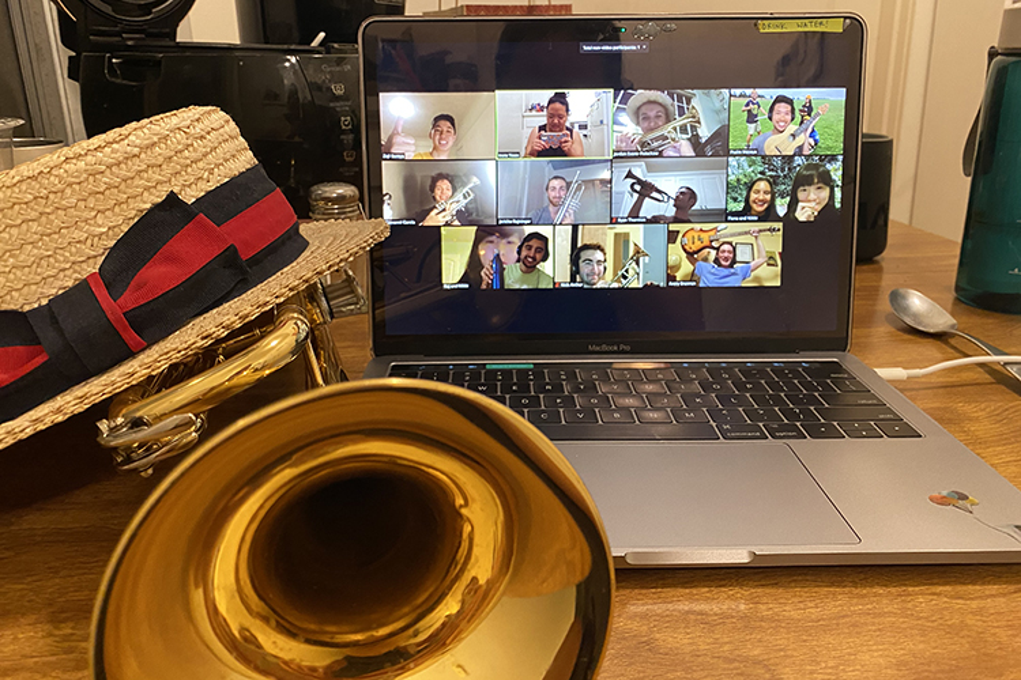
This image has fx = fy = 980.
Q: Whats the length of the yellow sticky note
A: ~49 millimetres.
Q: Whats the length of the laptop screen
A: ~291 millimetres.
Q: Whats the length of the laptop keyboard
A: ~293 millimetres.
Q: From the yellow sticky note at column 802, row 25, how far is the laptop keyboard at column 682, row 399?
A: ~231 millimetres.
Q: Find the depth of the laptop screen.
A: ~587 millimetres.
